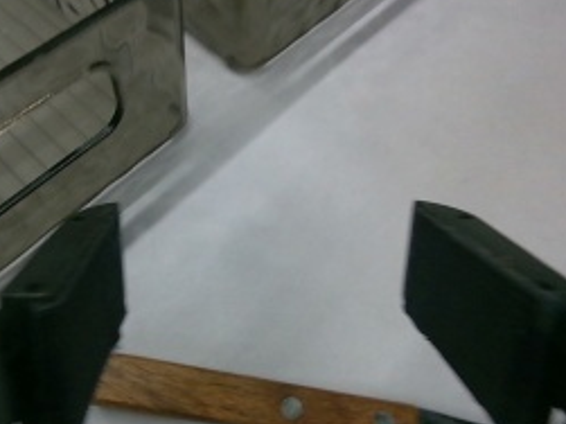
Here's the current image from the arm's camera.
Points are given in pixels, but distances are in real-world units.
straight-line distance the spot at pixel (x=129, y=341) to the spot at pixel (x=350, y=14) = 0.187 m
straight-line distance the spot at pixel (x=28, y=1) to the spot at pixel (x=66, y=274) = 0.214 m
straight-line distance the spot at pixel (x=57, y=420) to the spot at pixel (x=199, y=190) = 0.130 m
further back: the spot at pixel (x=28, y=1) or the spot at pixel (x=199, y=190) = the spot at pixel (x=28, y=1)
